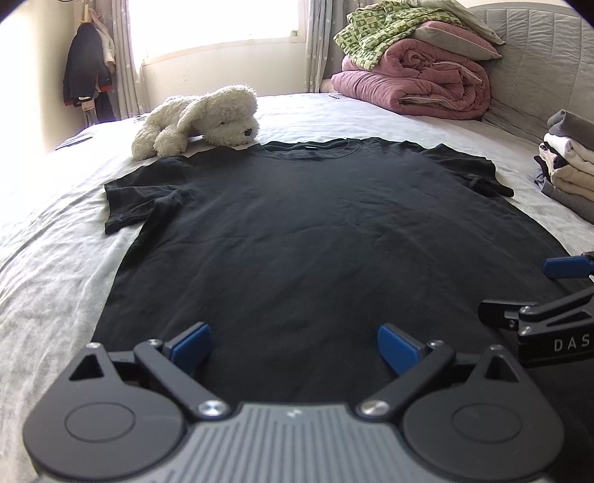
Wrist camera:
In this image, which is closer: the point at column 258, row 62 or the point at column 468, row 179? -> Looks like the point at column 468, row 179.
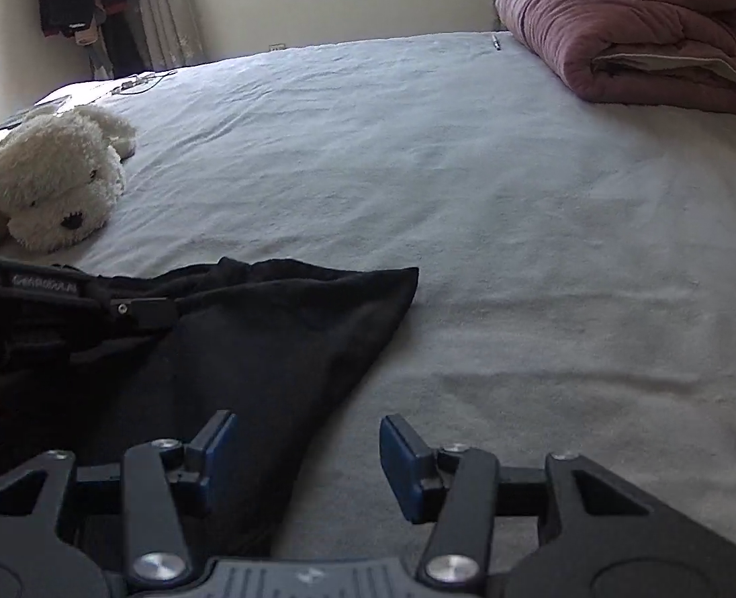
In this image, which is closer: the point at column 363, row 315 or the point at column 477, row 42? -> Looks like the point at column 363, row 315.
